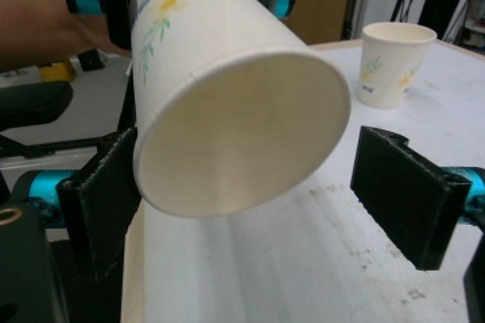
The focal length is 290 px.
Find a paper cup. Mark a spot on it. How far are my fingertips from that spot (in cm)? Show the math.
Where the fingertips would meet: pixel (247, 183), depth ~ 11.2 cm
Paper cup: pixel (384, 66), depth ~ 31.4 cm
Forward = object depth - fingertip depth = 31.4 - 11.2 = 20.2 cm
Right of the fingertips ~ 16.5 cm
Down from the fingertips ~ -11.1 cm
Straight-line distance = sqrt(forward**2 + right**2 + down**2) = sqrt(20.2**2 + 16.5**2 + (-11.1)**2) = 28.3 cm
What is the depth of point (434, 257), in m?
0.074
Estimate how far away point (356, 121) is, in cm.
32.7
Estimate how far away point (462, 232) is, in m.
0.206
